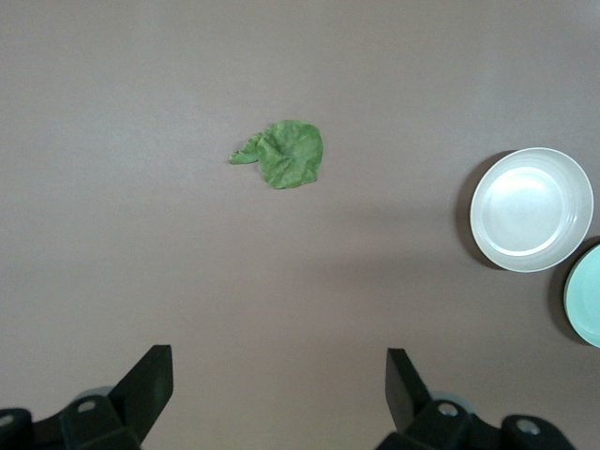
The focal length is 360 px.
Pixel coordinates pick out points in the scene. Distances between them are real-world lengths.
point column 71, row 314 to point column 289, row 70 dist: 53 cm
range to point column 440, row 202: 59 cm
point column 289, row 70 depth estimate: 55 cm
